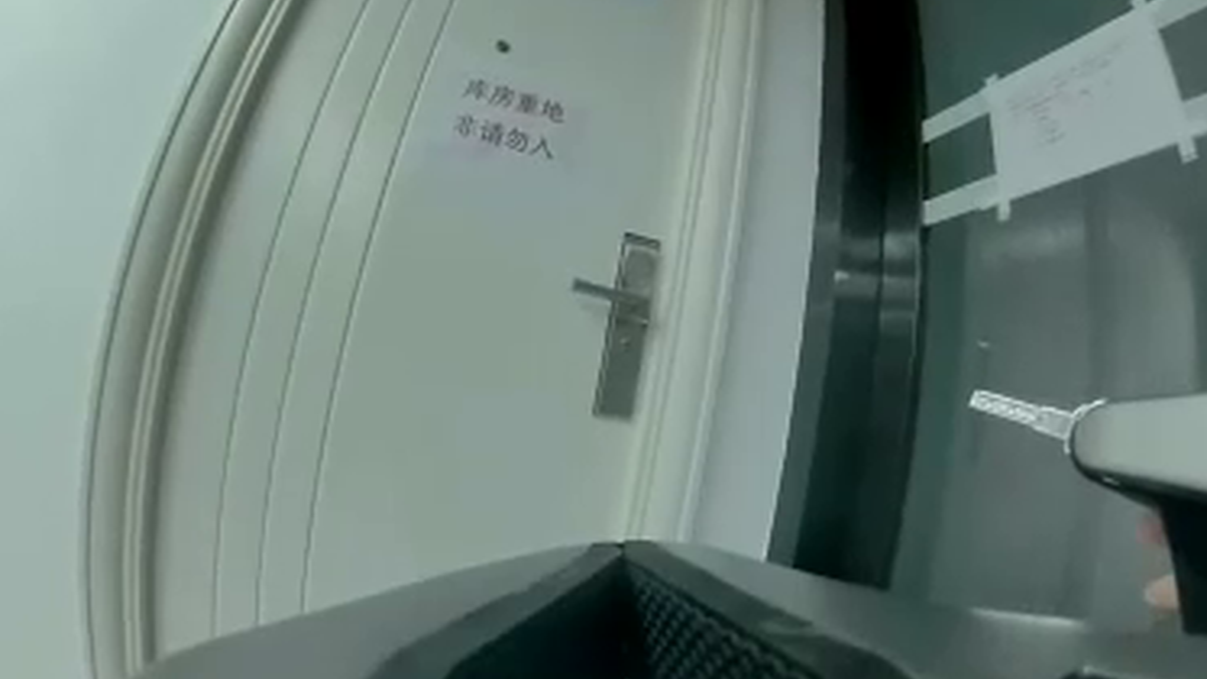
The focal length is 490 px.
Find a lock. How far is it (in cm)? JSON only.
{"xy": [619, 328], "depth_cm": 86.4}
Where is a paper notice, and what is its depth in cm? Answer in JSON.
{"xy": [506, 118], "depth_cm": 86.5}
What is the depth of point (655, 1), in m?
0.981
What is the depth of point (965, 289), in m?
0.736
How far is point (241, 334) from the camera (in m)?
0.698
